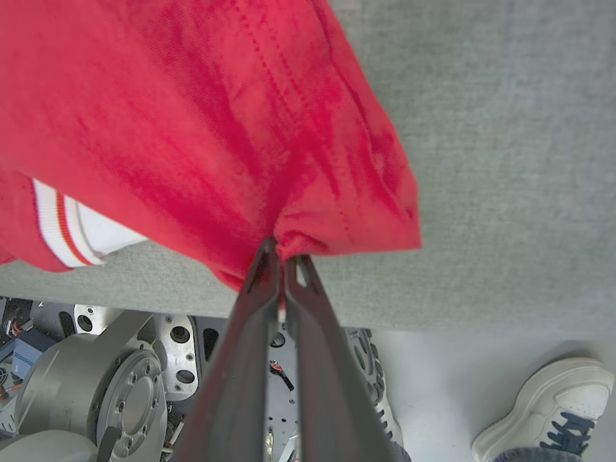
Question: Is the point at (475, 216) further away from the camera than the point at (143, 68)?
Answer: Yes

Question: Calculate the distance from the point at (169, 18) to the point at (233, 110). I need it in m. Answer in a sentence.
Answer: Between the point at (169, 18) and the point at (233, 110), the distance is 0.030 m.

Question: If I'm looking through this camera, how far away is the point at (582, 114), in m? Answer in a sentence.
Answer: The range from the camera to the point at (582, 114) is 0.098 m.

Question: Is the point at (344, 308) nearer to the camera than the point at (240, 99), or the other way round? Answer in a sentence.
Answer: Out of the point at (240, 99) and the point at (344, 308), closest to the camera is the point at (240, 99).

